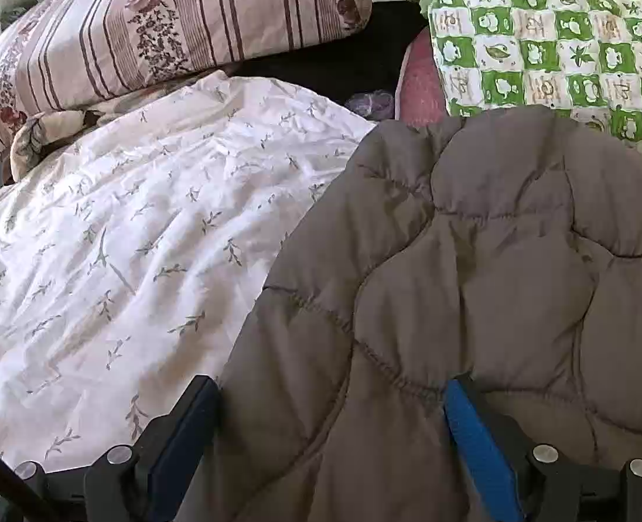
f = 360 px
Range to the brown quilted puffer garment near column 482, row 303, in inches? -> roughly 5.2 in
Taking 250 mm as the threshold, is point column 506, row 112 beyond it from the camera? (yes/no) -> no
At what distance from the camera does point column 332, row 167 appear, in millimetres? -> roughly 368 mm
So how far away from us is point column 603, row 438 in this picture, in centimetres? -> roughly 8.6 cm
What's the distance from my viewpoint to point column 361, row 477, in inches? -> roughly 3.8 in
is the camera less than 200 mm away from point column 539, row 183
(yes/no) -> yes
